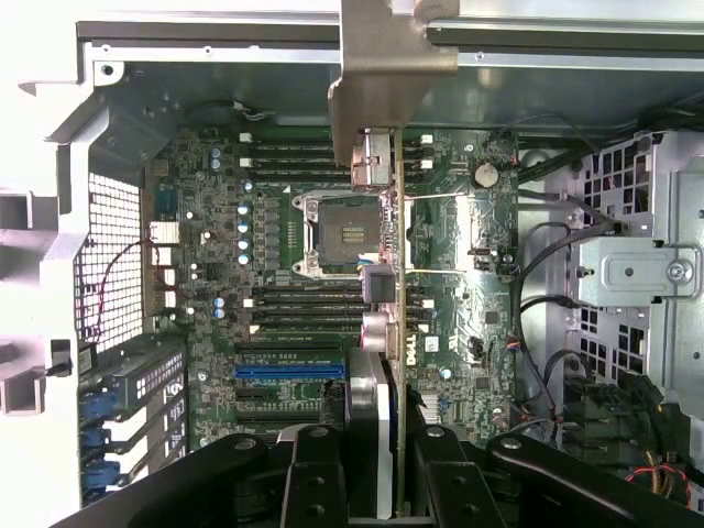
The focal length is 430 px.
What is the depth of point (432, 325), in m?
0.37
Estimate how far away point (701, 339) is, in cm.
30.2
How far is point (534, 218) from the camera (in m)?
0.38
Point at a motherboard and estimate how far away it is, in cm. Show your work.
Pixel: (267, 233)
Endpoints: (164, 286), (511, 282)
Apparent size = √((511 - 164)² + (286 - 282)²) = 347 px
Real size ≈ 29.2 cm
Depth = focal length × real size / apparent size = 430 × 29.2 / 347 = 36.2 cm
